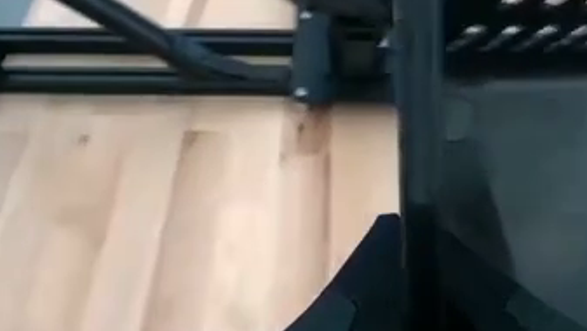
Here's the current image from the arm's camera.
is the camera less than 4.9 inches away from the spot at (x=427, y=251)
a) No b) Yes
b)
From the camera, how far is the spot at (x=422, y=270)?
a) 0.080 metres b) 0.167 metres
a)
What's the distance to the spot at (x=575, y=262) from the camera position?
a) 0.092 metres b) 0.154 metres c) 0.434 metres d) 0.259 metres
b)
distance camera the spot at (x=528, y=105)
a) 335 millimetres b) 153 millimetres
b)
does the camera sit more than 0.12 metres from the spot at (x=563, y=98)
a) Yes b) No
a)
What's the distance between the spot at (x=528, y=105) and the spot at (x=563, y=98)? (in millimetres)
11 millimetres
